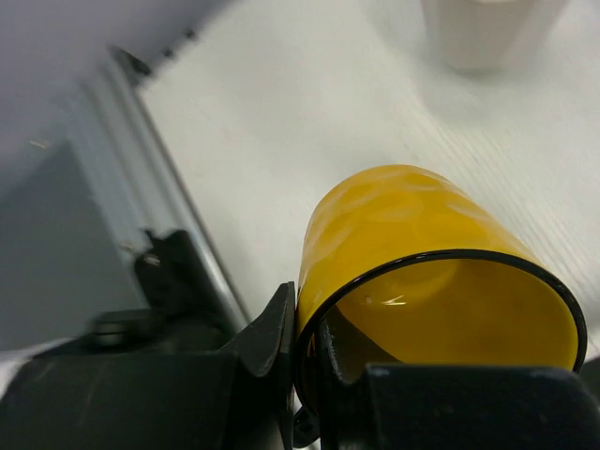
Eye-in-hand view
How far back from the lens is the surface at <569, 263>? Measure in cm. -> 23.9 centimeters.
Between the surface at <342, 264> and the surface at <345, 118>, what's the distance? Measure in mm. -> 215 millimeters.
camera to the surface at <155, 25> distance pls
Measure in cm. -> 35.7 centimeters.
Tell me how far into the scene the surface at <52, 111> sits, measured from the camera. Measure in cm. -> 38.4 centimeters.
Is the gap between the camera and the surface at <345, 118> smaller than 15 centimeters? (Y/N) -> N.
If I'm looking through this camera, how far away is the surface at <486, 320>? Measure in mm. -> 136 millimeters.
